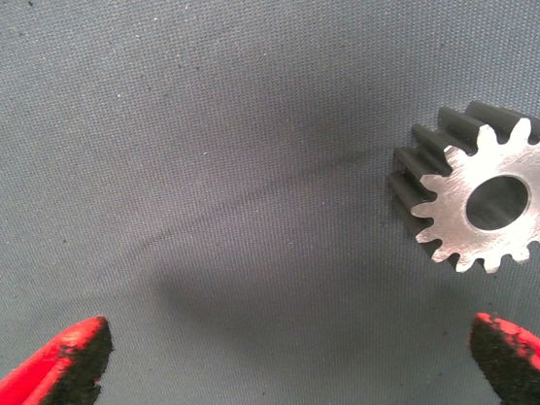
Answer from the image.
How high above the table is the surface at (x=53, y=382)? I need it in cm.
It's 6.3 centimeters up.
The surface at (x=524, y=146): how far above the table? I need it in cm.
It's 2.5 centimeters up.
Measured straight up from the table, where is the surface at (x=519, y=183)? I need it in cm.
Its height is 2.2 centimeters.
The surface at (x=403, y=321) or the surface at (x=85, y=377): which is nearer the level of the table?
The surface at (x=403, y=321) is lower.
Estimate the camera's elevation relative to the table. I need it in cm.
It's 11.1 centimeters up.
